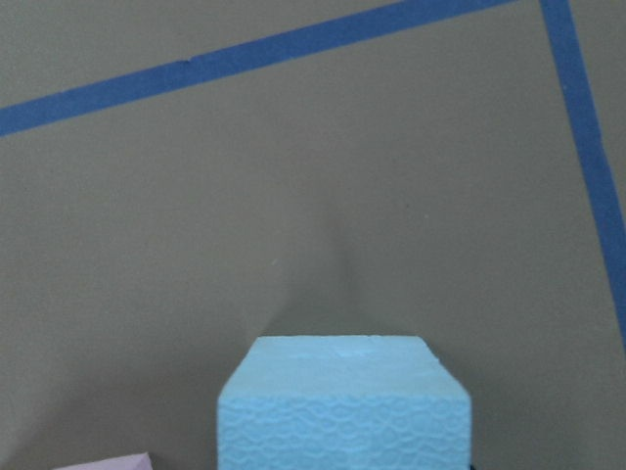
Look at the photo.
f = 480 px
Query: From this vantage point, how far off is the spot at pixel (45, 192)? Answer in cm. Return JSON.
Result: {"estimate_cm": 17.4}
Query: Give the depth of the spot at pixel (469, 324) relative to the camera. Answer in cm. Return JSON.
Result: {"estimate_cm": 17.0}
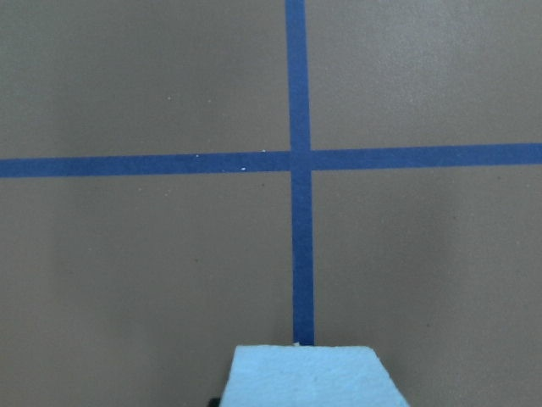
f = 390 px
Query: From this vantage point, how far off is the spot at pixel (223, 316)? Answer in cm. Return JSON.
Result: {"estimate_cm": 19.0}
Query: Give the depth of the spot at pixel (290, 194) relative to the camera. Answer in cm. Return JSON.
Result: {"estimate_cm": 19.3}
